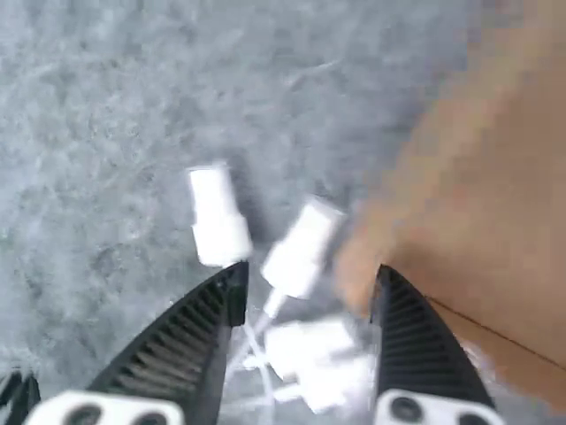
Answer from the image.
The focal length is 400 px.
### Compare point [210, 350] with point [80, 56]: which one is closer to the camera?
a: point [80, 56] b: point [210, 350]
b

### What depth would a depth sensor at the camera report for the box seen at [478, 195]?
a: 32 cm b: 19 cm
b

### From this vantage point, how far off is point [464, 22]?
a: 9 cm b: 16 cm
b

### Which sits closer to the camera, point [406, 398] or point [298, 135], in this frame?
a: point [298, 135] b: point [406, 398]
b

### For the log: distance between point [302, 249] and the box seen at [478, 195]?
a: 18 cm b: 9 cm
b

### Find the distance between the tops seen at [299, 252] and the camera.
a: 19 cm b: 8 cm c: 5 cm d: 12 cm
a

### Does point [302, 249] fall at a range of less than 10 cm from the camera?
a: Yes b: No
b

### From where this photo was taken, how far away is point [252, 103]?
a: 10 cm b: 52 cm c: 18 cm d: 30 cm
c

